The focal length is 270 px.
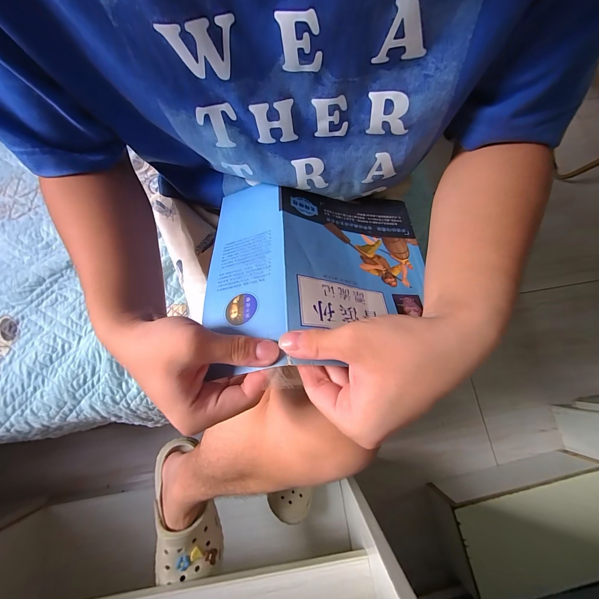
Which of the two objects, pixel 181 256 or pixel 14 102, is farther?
pixel 181 256

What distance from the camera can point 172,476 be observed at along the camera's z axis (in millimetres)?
489

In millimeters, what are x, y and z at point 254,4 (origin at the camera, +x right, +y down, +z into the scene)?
(-28, -183, 170)

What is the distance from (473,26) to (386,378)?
227mm

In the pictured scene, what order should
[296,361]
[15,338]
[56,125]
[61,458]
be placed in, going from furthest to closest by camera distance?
[61,458] > [15,338] > [56,125] > [296,361]

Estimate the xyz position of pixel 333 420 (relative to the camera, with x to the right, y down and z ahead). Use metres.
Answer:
(0.022, 0.077, 0.174)

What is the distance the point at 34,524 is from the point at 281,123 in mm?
1048

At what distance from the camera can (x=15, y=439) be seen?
1.542 ft

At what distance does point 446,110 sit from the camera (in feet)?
0.712

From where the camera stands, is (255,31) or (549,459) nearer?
(255,31)

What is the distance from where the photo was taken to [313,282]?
24.3 centimetres

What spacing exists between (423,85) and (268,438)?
0.343 meters

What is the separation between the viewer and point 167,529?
47.3 centimetres

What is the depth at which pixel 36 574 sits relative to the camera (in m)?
0.616

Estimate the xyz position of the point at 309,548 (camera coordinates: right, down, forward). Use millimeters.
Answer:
(25, 607, 667)

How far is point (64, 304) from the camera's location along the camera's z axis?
459 millimetres

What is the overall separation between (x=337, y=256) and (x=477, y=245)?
0.124 meters

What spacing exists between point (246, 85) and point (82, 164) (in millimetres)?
174

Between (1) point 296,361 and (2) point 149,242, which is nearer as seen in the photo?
(1) point 296,361

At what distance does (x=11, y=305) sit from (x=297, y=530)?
784 millimetres

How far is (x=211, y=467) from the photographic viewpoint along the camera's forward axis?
353 millimetres

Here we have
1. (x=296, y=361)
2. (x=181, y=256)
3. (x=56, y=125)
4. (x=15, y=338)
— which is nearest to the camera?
(x=296, y=361)

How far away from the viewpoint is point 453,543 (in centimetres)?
75.6
